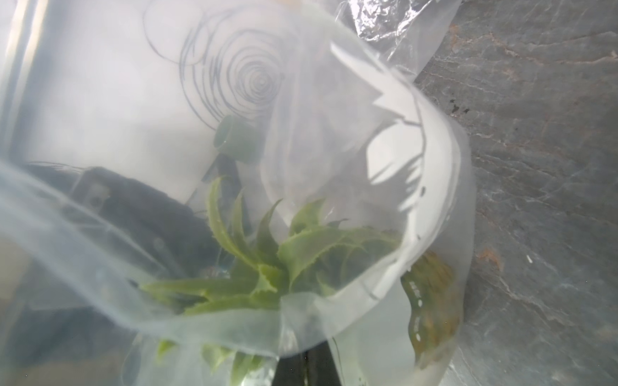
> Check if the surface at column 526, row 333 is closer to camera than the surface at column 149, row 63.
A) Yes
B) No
A
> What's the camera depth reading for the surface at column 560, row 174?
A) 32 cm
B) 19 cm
B
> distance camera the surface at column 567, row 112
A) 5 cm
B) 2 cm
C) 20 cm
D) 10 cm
C
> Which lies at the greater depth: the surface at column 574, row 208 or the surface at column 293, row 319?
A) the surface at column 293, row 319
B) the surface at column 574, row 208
B
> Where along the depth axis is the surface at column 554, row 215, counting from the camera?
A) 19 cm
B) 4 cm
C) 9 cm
A
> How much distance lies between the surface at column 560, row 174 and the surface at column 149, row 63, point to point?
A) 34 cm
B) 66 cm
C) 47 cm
B
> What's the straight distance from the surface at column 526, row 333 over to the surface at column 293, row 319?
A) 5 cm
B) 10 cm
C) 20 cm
C
